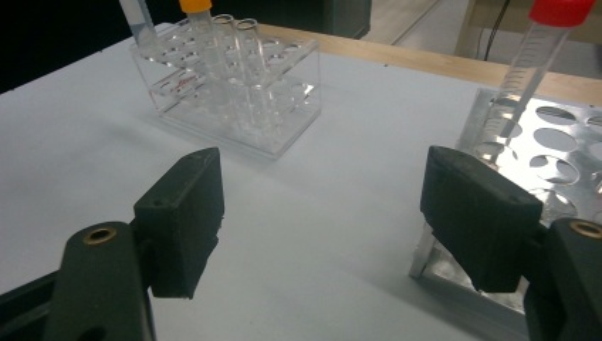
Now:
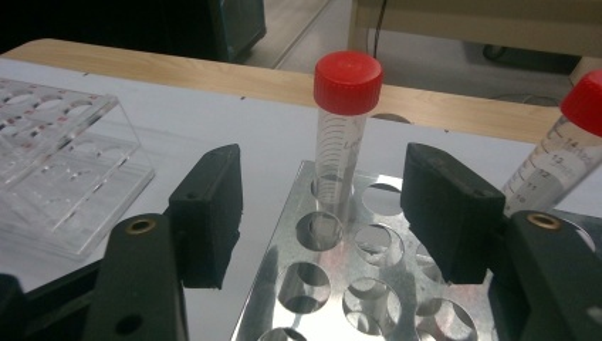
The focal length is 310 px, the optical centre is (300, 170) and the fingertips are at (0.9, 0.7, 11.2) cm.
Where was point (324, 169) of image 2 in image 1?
[502, 91]
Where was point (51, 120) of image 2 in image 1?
[277, 53]
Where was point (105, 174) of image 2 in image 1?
[298, 100]
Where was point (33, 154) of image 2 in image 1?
[271, 72]
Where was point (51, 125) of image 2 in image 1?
[279, 56]
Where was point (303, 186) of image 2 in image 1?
[482, 107]
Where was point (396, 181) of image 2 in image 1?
[572, 108]
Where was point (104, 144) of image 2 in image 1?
[293, 82]
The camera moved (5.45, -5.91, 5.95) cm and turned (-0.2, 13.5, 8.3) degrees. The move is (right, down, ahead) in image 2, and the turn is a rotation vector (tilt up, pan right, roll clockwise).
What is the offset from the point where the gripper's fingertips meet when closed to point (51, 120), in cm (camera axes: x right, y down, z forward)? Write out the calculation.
In image 1: (277, 53)
Lens distortion: small
Corrected for the turn = (277, 53) rotated by (0.2, -13.5, -8.3) degrees = (183, 56)
Shift in x = 183 - 51 = 132 px
Pixels from centre = 183 - 300 = -117 px
Depth = (focal length * move right - pixels from centre * move ahead) / shift = (310 * 5.45 - (-117) * 5.95) / 132 = (1689.5 - (-696.15)) / 132 = 2385.65 / 132 = 18.1 cm
Right of the camera: about -14.7 cm
Down from the camera: about -3.0 cm
Offset = (right, down, depth) - fingertips = (-14.7, -3.0, 18.1) - (0.9, 0.7, 11.2) = (-15.6, -3.7, 6.9) cm
Between the fingers? no
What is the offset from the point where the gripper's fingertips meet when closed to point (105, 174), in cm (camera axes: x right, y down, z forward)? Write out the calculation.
In image 1: (298, 100)
Lens distortion: small
Corrected for the turn = (298, 100) rotated by (0.2, -13.5, -8.3) degrees = (213, 103)
Shift in x = 213 - 105 = 108 px
Pixels from centre = 213 - 300 = -87 px
Depth = (focal length * move right - pixels from centre * move ahead) / shift = (310 * 5.45 - (-87) * 5.95) / 108 = (1689.5 - (-517.65)) / 108 = 2207.15 / 108 = 20.4 cm
Right of the camera = (x - centre x) * depth / focal length = (105 - 300) * 20.4 / 310 = -12.8 cm
Down from the camera = (y - centre y) * depth / focal length = (174 - 170) * 20.4 / 310 = 0.3 cm
Offset = (right, down, depth) - fingertips = (-12.8, 0.3, 20.4) - (0.9, 0.7, 11.2) = (-13.7, -0.4, 9.2) cm
Between the fingers? no
